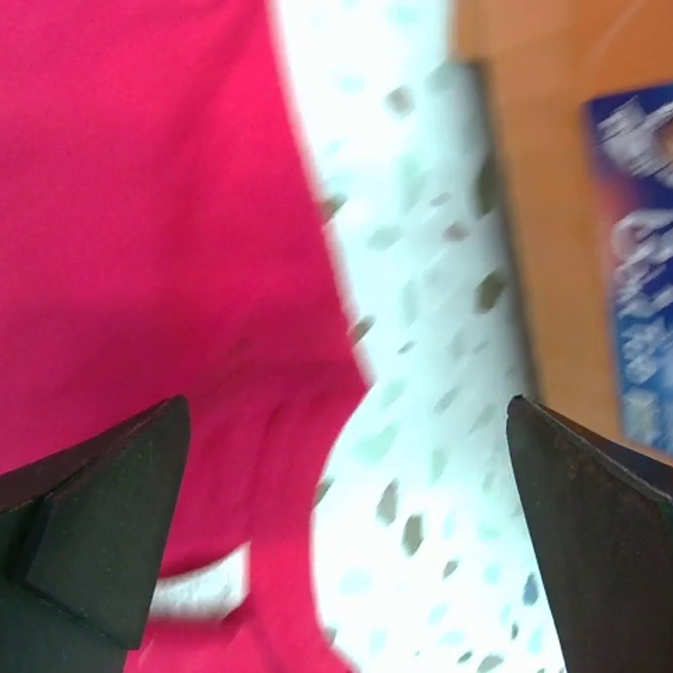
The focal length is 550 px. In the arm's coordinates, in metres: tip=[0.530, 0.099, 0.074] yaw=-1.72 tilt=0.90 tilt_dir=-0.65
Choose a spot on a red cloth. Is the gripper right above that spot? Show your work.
Red cloth: pixel (108, 246)
Where the gripper would land: (272, 381)
Offset right in the picture ~ -0.051 m
Offset up in the picture ~ 0.045 m
Picture right, in the arm's axes = (cos(yaw), sin(yaw)) = (cos(-1.72), sin(-1.72)) = (-0.149, -0.989)
Picture up, in the arm's axes = (-sin(yaw), cos(yaw)) = (0.989, -0.149)
Move = offset right * picture right + offset up * picture up = -0.051 * (-0.149, -0.989) + 0.045 * (0.989, -0.149) = (0.052, 0.044) m
New position = tip + move = (0.530, 0.099) + (0.052, 0.044) = (0.582, 0.143) m
Distance to move = sqrt(0.052**2 + 0.044**2) = 0.068 m
Lined up (within 0.02 m)? 0.068 >= 0.02, so no
